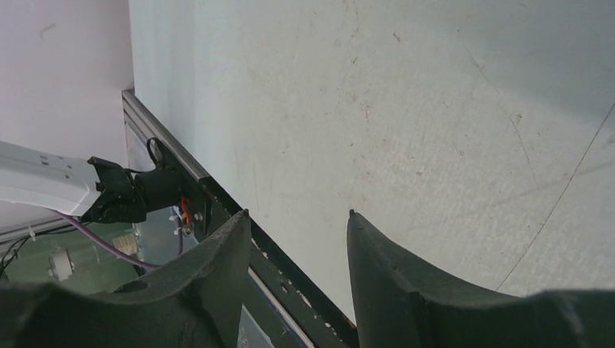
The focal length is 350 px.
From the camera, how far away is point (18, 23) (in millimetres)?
573

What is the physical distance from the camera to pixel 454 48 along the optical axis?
0.649 feet

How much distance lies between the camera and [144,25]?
1.832ft

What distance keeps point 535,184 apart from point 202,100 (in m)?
0.391

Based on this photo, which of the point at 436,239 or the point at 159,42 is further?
the point at 159,42

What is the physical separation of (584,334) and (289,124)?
0.305 meters

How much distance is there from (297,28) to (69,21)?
55.3cm

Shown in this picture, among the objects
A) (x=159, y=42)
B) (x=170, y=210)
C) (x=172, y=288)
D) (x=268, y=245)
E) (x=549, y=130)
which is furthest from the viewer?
(x=170, y=210)

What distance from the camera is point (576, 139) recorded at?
0.540 ft

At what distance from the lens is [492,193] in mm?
200

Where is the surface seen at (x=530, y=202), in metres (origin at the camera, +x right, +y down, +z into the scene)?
(0.119, 0.015, 0.185)

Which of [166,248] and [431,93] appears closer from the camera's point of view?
[431,93]

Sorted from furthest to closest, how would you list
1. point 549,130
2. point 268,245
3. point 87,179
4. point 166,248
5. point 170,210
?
point 166,248, point 170,210, point 87,179, point 268,245, point 549,130

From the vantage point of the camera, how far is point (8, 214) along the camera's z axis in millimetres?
710

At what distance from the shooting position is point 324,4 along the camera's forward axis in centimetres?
26.3

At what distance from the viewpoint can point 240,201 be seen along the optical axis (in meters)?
0.436

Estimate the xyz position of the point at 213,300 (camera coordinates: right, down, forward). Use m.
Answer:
(-0.023, 0.031, 0.083)

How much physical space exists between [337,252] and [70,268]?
783 mm

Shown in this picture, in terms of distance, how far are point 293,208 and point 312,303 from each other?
0.103m

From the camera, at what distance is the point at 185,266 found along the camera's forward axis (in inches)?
3.40

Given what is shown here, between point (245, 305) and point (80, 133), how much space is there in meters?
0.536

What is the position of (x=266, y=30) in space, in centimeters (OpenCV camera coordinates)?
(-3.8, -13.3, 32.3)
